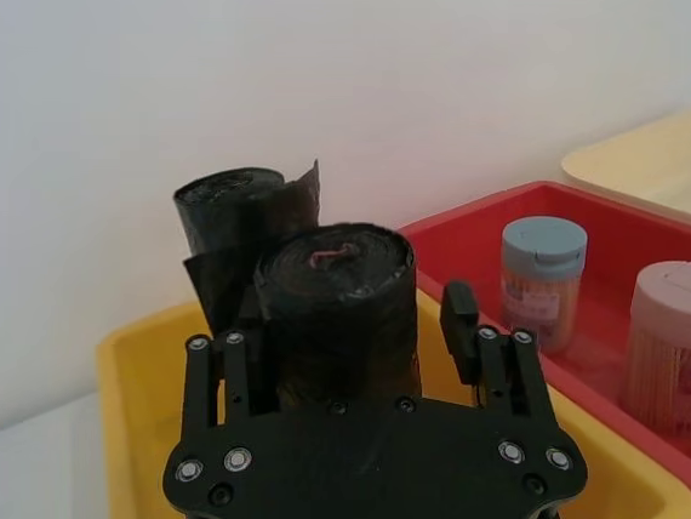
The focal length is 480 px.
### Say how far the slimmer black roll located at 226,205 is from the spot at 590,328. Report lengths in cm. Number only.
27.2

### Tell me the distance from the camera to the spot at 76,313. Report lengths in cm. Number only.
33.1

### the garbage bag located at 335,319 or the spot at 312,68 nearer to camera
garbage bag located at 335,319

